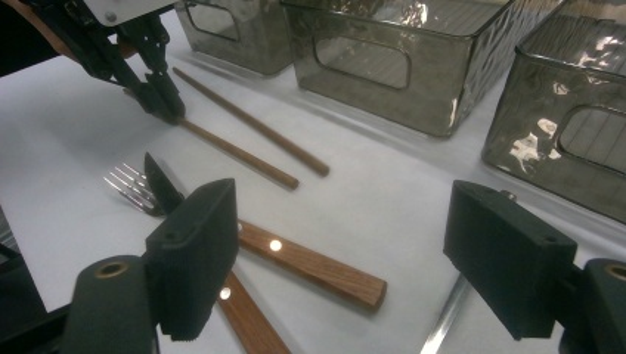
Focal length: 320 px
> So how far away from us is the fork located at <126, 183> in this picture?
24.2cm.
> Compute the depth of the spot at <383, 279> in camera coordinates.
16.8cm.
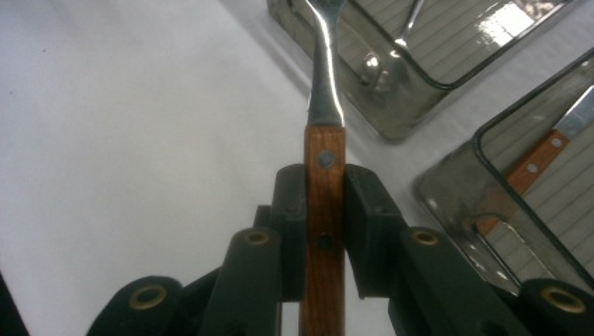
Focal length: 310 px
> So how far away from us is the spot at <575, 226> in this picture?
19.4cm.
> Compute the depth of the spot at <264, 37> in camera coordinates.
23.5cm.
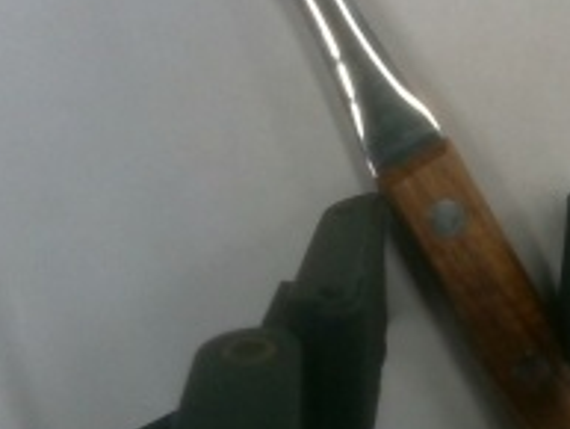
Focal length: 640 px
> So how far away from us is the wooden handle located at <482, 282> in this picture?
9.5cm.
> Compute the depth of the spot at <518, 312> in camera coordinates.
9.4cm.
